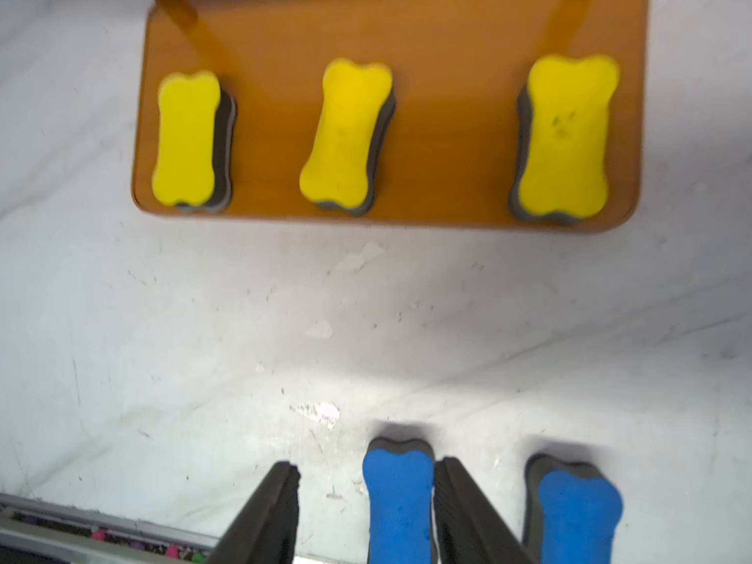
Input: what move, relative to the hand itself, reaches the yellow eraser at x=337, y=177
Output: Left 0.015 m / up 0.059 m / forward 0.117 m
